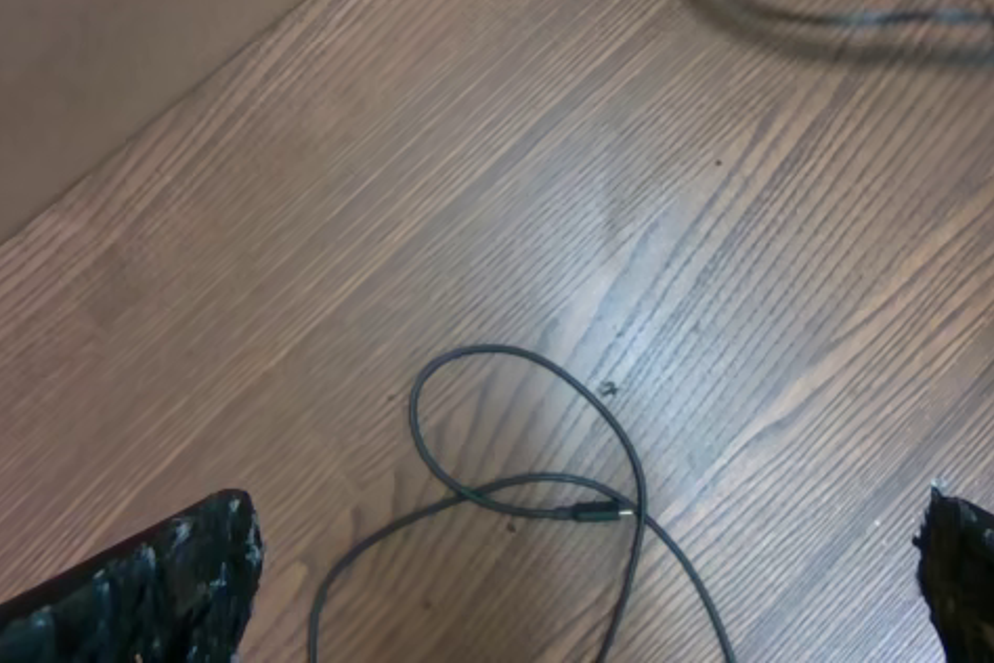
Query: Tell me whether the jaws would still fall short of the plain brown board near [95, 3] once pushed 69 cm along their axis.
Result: no
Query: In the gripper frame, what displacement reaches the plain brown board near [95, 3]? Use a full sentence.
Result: The TCP reaches the plain brown board near [95, 3] after a tool-frame translation of 0.25 m to the left, 0.05 m up and 0.29 m forward.
